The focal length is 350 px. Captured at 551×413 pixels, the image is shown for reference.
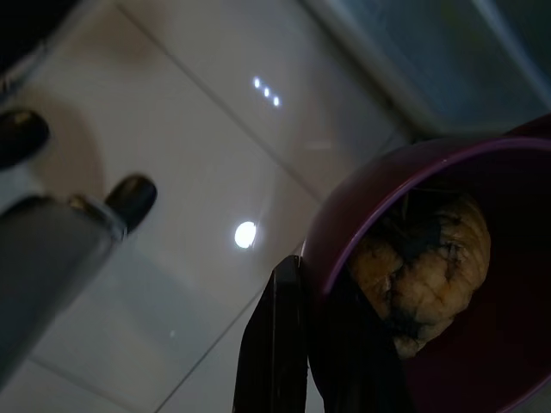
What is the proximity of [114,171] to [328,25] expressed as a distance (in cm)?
45.8

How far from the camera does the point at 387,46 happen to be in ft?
2.021

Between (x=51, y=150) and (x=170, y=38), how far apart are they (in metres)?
0.274

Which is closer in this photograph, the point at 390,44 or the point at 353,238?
the point at 353,238

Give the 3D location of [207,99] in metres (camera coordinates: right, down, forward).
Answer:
(-0.123, -0.187, 0.631)

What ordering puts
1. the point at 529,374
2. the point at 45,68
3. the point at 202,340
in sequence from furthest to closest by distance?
the point at 202,340 > the point at 45,68 > the point at 529,374

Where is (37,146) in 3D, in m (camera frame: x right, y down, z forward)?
(-0.385, -0.090, 0.560)

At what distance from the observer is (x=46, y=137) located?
22.21 inches

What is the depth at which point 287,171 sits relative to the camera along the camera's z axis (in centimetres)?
69.0

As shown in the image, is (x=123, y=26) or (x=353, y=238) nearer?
(x=353, y=238)

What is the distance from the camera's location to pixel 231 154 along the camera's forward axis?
653mm

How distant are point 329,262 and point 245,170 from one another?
596 mm

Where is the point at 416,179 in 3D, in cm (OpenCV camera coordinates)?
(3.0, -0.5, 7.4)

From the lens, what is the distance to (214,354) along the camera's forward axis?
703mm

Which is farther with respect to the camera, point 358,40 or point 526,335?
point 358,40

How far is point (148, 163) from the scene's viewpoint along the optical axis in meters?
0.613

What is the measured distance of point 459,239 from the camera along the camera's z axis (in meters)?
0.110

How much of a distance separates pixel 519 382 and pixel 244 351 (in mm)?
98

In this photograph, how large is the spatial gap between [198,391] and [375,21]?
2.527 feet

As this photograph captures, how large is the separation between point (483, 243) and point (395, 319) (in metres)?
0.039

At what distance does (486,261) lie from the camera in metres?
0.114

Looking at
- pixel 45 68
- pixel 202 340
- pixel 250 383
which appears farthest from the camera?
pixel 202 340

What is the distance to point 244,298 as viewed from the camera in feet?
2.299
